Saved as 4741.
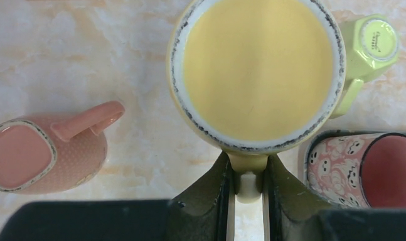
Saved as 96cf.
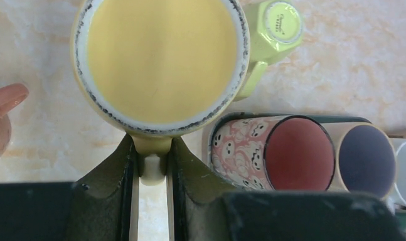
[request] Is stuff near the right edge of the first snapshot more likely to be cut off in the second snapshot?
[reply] No
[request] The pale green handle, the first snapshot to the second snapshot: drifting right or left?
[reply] Left
